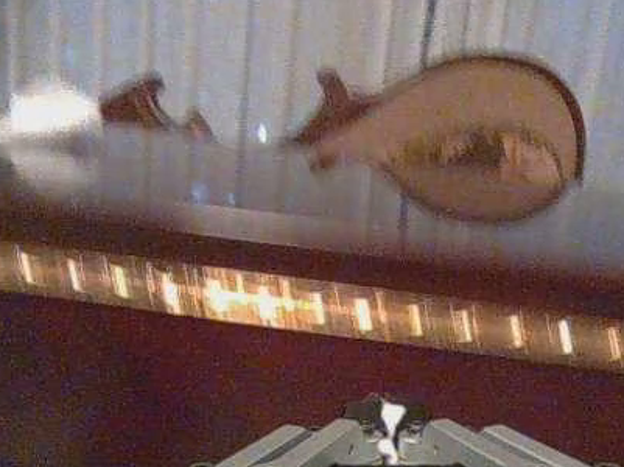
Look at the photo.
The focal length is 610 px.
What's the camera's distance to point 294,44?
Point 294,44 sits about 2.45m away.
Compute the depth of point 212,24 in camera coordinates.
2.49m from the camera.
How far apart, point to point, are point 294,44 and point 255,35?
Best guess: 0.16m.
